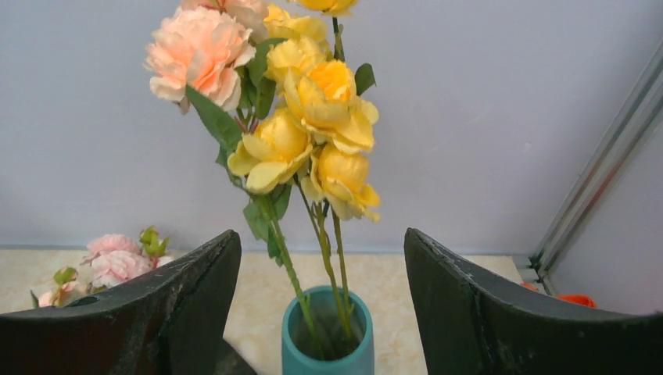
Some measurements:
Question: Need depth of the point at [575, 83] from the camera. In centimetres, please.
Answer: Approx. 41.4 cm.

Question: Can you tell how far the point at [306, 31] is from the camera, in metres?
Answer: Approx. 0.251 m.

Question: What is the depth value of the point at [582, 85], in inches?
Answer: Approx. 16.3 in.

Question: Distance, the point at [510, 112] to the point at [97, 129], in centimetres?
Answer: Approx. 56.3 cm.

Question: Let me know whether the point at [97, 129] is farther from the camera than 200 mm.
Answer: Yes.

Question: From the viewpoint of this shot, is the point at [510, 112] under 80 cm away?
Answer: Yes.

